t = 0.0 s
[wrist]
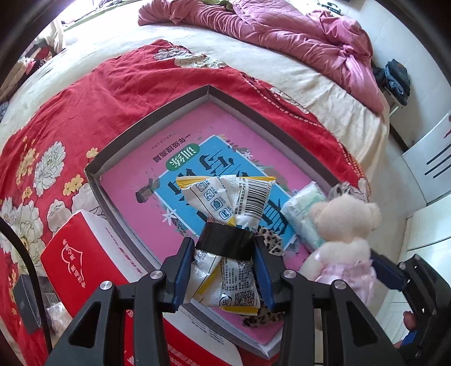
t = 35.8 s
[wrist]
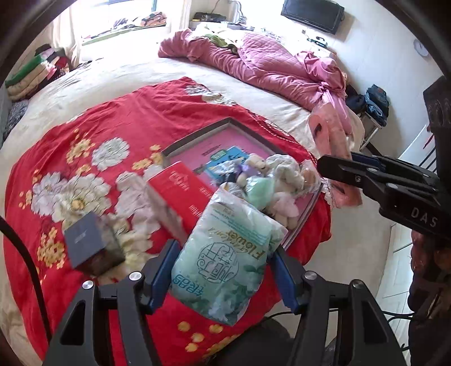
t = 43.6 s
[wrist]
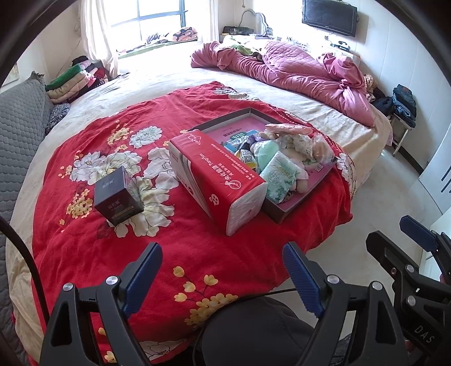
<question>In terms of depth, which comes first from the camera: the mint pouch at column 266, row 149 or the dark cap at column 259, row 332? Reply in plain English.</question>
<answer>Looking at the mint pouch at column 266, row 149 and the dark cap at column 259, row 332, the camera sits closer to the dark cap.</answer>
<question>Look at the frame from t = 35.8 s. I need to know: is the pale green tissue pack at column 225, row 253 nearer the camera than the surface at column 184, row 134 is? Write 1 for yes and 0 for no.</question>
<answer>1</answer>
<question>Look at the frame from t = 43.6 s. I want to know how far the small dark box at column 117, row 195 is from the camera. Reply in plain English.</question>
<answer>The camera sees the small dark box at column 117, row 195 at a depth of 260 millimetres.</answer>
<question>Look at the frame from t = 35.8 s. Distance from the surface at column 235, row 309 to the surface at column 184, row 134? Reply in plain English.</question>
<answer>The vector from the surface at column 184, row 134 to the surface at column 235, row 309 has a length of 412 millimetres.</answer>
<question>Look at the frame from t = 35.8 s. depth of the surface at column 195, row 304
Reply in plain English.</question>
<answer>In camera coordinates, the surface at column 195, row 304 has a depth of 85 millimetres.</answer>
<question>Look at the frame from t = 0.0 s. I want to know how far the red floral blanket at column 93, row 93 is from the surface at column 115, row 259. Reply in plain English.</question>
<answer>The segment joining the red floral blanket at column 93, row 93 and the surface at column 115, row 259 has a length of 395 millimetres.</answer>
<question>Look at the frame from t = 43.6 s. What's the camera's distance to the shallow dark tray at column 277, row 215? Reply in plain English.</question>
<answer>From the lens, the shallow dark tray at column 277, row 215 is about 275 millimetres away.</answer>
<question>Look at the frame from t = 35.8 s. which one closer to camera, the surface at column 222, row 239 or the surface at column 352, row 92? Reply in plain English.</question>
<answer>Of the surface at column 222, row 239 and the surface at column 352, row 92, the lower depth value goes to the surface at column 222, row 239.</answer>
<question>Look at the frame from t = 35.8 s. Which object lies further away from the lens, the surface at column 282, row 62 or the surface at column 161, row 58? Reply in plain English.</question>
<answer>Between the surface at column 282, row 62 and the surface at column 161, row 58, the one lying at greater depth is the surface at column 161, row 58.</answer>
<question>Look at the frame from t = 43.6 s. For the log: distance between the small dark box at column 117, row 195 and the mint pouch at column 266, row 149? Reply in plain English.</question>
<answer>As the crow flies, the small dark box at column 117, row 195 to the mint pouch at column 266, row 149 is 281 millimetres.</answer>
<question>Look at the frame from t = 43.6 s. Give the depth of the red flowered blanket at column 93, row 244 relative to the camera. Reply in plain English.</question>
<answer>The red flowered blanket at column 93, row 244 appears at a camera distance of 259 millimetres.</answer>
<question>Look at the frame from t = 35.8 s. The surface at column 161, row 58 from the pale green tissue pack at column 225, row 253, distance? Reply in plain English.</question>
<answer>The distance separating the surface at column 161, row 58 and the pale green tissue pack at column 225, row 253 is roughly 1260 millimetres.</answer>
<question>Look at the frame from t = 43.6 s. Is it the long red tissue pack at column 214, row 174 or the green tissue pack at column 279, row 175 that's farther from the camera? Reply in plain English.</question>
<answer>Looking at the long red tissue pack at column 214, row 174 and the green tissue pack at column 279, row 175, the one further back is the green tissue pack.</answer>
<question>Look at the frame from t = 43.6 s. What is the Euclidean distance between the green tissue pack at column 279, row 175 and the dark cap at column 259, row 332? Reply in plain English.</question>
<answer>Measured in 3D, the distance from the green tissue pack at column 279, row 175 to the dark cap at column 259, row 332 is 235 millimetres.</answer>
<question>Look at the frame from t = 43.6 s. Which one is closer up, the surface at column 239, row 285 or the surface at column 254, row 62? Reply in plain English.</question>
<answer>Checking the surface at column 239, row 285 against the surface at column 254, row 62, the one with less depth is the surface at column 239, row 285.</answer>
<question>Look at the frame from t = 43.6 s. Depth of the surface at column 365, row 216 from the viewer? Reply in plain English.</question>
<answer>The distance from the camera to the surface at column 365, row 216 is 822 millimetres.</answer>
